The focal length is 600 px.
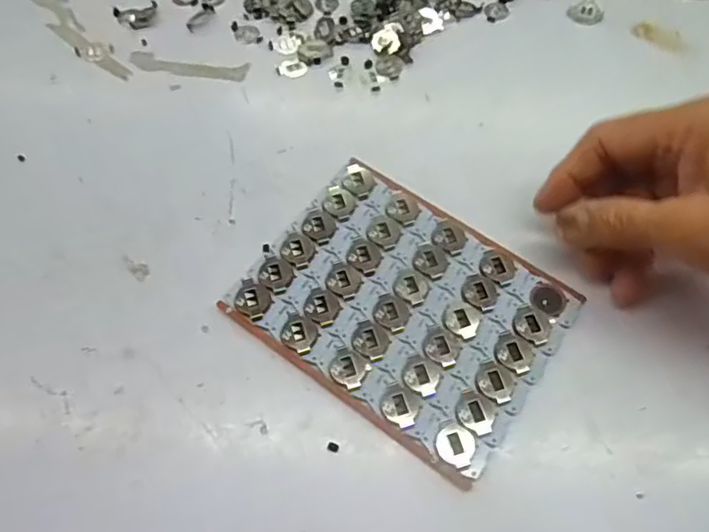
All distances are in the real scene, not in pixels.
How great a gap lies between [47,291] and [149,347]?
0.064 meters

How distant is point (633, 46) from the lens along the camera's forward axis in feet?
1.290

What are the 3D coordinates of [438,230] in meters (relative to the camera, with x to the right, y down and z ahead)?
(0.046, -0.019, 0.324)

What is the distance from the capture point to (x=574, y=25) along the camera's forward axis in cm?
40.1

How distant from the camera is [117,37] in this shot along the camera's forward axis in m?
0.390

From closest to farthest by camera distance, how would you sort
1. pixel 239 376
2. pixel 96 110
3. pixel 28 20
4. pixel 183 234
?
pixel 239 376 → pixel 183 234 → pixel 96 110 → pixel 28 20

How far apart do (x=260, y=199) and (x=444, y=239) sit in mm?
105

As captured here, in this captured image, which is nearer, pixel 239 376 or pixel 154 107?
pixel 239 376

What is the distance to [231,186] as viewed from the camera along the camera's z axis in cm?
34.0

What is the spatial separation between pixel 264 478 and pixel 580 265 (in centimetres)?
18.8

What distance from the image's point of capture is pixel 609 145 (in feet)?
0.922

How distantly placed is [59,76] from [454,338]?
292mm

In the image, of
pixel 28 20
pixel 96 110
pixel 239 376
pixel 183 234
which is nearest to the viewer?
pixel 239 376

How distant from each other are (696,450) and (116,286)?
0.293 m

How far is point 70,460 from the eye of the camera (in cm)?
27.3

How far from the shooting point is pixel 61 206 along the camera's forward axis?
0.331 meters

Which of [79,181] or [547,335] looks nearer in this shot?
[547,335]

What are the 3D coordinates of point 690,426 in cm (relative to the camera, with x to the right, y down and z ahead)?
(15.8, 7.5, 28.1)

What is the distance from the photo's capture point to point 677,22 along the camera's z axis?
0.400m

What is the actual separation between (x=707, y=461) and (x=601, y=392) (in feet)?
0.174

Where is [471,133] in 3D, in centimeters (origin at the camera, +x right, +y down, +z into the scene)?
(7.1, -8.0, 36.1)

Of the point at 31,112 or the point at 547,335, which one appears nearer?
the point at 547,335

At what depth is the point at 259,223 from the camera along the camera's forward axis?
330mm
